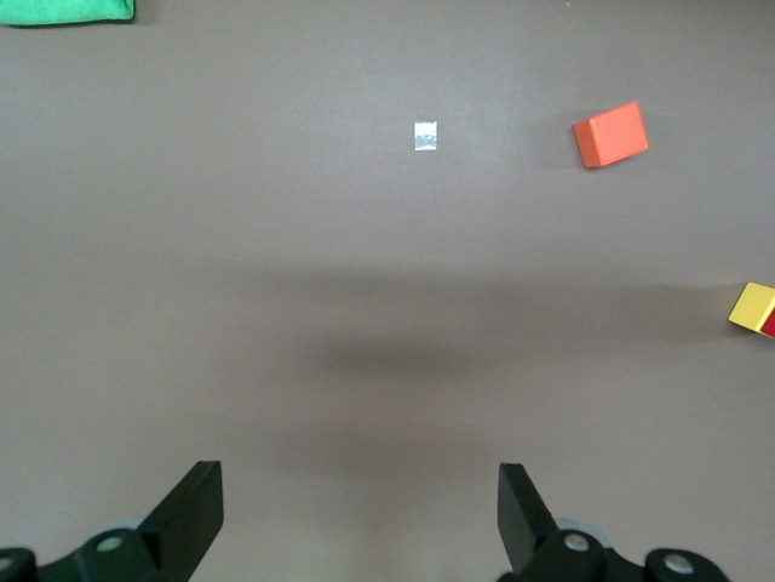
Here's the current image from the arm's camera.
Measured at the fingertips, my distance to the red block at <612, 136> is 44.3 cm.
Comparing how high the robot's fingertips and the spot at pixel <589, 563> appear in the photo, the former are higher.
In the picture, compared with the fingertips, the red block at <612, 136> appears higher.
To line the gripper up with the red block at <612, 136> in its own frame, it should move 23.2 cm right and 19.5 cm up.
